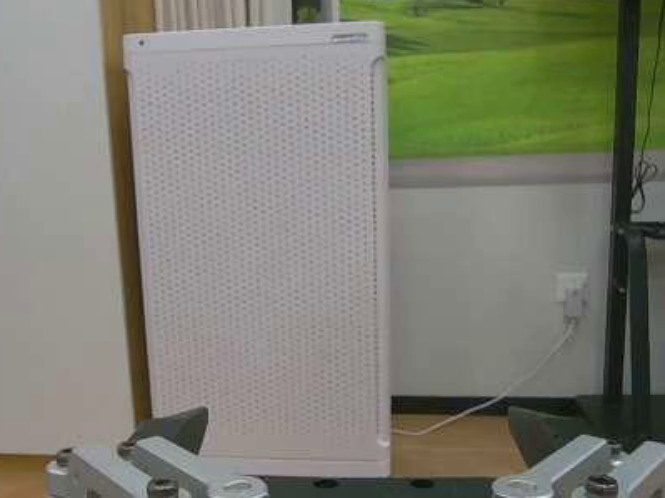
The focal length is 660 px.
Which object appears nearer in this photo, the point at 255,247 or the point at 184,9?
the point at 255,247

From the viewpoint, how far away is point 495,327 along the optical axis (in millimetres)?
1946

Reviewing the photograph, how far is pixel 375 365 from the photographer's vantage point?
1.459m

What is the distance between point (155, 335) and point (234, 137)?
1.606 feet

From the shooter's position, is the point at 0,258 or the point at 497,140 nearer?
the point at 0,258

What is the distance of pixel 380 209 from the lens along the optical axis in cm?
135.2

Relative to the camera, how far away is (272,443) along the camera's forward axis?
151.3 centimetres

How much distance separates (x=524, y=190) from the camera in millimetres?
1874

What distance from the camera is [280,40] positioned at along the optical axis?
1.372 metres

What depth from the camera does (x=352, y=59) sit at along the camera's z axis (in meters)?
1.361

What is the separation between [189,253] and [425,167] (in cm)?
76.7

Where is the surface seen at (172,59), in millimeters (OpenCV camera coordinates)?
(-339, -401, 1398)

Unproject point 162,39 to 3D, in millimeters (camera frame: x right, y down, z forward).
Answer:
(-355, -438, 1380)

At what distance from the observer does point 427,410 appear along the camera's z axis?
1999 mm

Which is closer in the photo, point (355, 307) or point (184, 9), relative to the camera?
point (355, 307)

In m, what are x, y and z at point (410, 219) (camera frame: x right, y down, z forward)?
(0.227, -0.086, 1.924)

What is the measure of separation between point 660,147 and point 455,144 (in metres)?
0.556

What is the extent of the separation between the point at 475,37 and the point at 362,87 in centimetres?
61.4

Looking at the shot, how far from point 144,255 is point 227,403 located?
390 mm

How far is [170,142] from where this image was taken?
142.7 centimetres

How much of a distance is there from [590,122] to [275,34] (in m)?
0.949
